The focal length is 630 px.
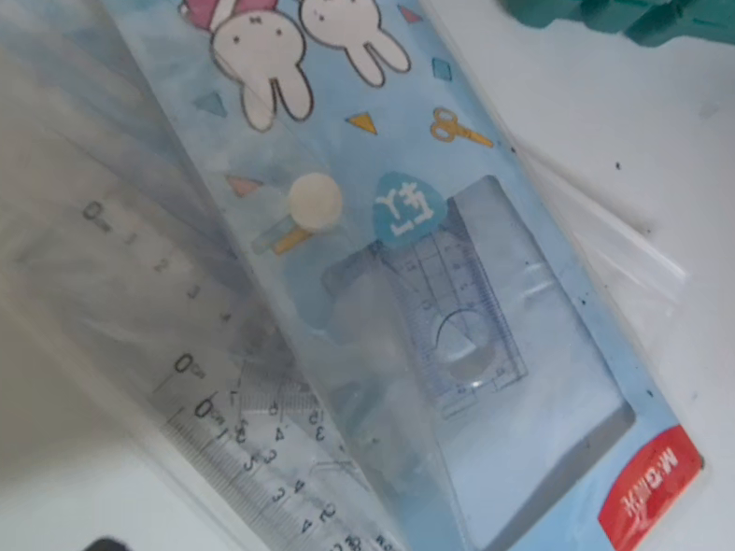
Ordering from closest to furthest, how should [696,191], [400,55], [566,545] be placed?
[566,545], [400,55], [696,191]

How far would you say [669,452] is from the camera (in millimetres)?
164

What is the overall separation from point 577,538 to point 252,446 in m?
0.08

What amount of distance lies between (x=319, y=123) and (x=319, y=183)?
16 millimetres

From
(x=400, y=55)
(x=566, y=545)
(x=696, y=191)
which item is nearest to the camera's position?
(x=566, y=545)

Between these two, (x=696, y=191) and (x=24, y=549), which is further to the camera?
(x=696, y=191)

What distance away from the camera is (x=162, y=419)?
16.4 centimetres

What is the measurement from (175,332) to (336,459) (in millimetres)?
52

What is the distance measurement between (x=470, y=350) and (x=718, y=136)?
0.14m

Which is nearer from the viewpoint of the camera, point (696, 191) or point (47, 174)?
point (47, 174)

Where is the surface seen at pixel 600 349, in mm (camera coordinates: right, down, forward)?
(64, 19, 165)

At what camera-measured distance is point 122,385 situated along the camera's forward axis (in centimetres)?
16.2

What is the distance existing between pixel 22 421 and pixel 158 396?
0.03 meters

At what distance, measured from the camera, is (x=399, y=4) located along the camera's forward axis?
0.583 feet

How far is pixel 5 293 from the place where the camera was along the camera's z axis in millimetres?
159

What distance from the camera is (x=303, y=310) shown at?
0.15 m

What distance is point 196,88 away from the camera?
161mm

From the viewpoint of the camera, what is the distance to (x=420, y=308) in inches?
6.14

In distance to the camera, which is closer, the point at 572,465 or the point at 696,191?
the point at 572,465

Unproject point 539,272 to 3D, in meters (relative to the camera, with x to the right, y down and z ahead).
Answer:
(0.047, -0.001, 0.165)

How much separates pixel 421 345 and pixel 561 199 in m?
0.08

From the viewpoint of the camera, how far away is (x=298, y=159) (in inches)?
6.28

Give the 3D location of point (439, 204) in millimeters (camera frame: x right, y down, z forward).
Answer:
(20, -18, 163)
